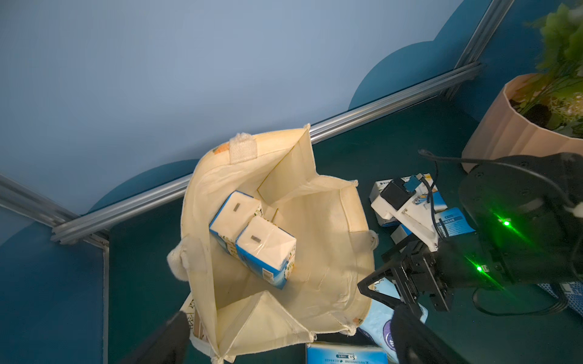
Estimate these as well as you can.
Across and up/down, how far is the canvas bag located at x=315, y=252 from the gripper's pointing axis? 55 millimetres right, 203 millimetres down
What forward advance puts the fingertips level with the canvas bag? approx. 257 millimetres
